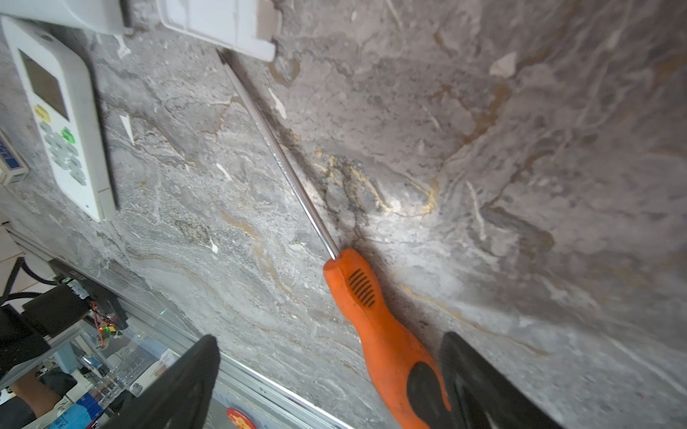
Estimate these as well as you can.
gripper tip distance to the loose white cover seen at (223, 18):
0.130 m
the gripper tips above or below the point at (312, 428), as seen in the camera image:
above
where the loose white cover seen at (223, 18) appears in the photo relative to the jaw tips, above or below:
above
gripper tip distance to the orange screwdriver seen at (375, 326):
0.027 m
